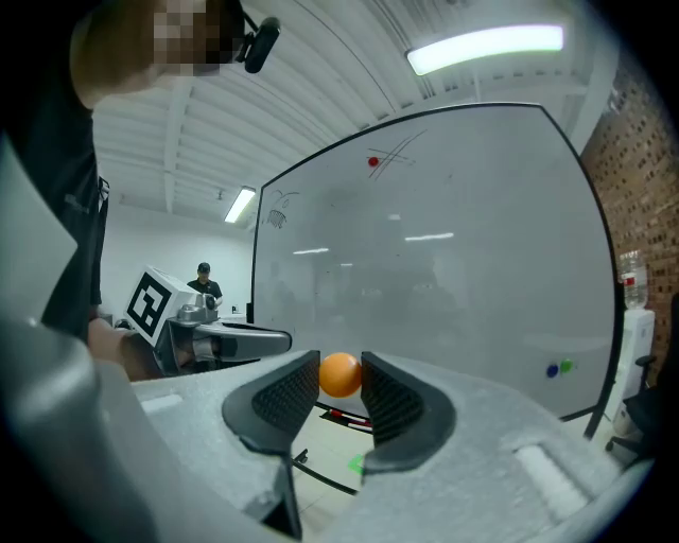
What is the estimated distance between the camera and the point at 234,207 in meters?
2.08

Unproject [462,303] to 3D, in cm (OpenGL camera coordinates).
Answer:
(24.7, -6.5, -27.9)

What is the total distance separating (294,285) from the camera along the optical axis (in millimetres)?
515

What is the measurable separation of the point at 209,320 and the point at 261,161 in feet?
7.86

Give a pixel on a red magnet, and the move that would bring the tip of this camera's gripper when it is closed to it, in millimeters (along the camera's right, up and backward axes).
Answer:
[373,162], offset (105, 376, -308)

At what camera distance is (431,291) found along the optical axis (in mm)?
314

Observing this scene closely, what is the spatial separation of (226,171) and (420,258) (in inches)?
107.49

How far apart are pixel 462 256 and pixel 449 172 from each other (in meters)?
0.21

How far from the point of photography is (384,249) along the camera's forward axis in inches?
14.85

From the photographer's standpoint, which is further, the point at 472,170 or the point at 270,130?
the point at 270,130

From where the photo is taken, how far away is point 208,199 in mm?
2301

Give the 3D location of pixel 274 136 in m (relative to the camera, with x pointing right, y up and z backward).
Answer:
(-0.754, 1.547, -1.423)

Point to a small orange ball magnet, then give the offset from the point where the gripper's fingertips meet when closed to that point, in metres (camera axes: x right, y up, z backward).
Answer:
[340, 375], offset (0.007, -0.018, 0.008)

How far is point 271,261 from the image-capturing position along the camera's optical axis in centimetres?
59.6

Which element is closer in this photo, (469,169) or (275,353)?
(275,353)

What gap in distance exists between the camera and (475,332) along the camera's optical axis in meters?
0.26

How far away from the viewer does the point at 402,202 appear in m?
0.36

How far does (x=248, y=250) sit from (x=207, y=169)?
198.7 centimetres

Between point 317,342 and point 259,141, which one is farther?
point 259,141
